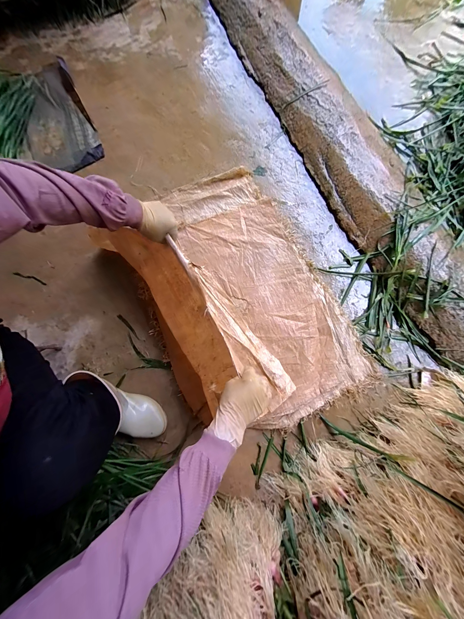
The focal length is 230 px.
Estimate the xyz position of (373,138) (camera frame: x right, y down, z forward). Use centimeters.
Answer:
(50.3, -60.6, 81.7)

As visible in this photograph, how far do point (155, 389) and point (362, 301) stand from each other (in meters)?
0.682

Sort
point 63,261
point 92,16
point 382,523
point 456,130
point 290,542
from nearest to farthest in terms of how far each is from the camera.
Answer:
point 382,523 < point 290,542 < point 63,261 < point 456,130 < point 92,16

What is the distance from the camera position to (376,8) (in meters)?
1.000

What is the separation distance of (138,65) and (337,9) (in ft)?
3.002

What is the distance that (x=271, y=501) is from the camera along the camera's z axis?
0.591m

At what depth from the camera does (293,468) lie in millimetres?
602

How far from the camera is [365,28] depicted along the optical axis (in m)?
0.994

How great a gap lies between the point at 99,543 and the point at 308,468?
503 millimetres

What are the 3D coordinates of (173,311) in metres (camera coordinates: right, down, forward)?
(-0.153, 0.006, 0.600)

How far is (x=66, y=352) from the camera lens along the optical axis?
27.11 inches

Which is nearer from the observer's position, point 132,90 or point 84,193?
point 84,193

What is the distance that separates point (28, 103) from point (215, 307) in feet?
3.400

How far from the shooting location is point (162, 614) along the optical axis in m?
0.374

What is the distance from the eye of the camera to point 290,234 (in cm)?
75.9

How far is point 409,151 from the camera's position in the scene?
32.85 inches

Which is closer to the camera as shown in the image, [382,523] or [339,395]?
[382,523]

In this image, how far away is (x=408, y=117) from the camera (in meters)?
0.869

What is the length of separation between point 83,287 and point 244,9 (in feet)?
4.340

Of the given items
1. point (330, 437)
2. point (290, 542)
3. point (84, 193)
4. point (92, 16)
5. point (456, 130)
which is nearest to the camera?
point (84, 193)

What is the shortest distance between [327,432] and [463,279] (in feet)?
1.943

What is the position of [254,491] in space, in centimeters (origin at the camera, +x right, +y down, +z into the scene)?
(5.8, 47.4, 59.8)
